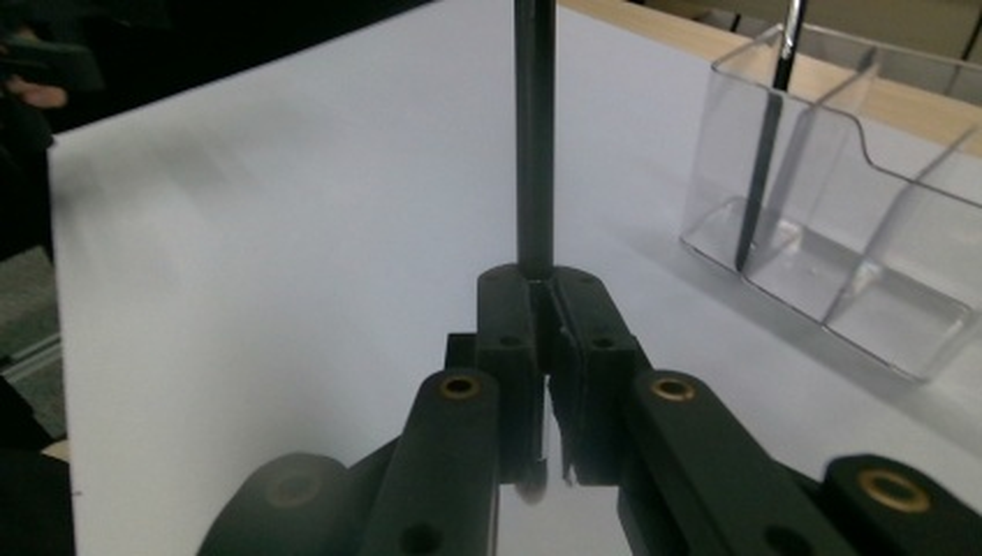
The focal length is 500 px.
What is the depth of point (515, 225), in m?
0.31
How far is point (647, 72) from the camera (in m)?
0.41
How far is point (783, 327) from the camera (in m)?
0.23
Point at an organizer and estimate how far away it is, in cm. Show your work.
Pixel: (865, 258)
Edge pixels: (821, 324), (876, 45)
Span in pixels = sqrt((876 - 821)^2 + (324 - 45)^2) = 284 px
Physical span ≈ 12.0 cm
Distance = focal length * physical span / span in pixels = 500 * 12.0 / 284 = 21.1 cm
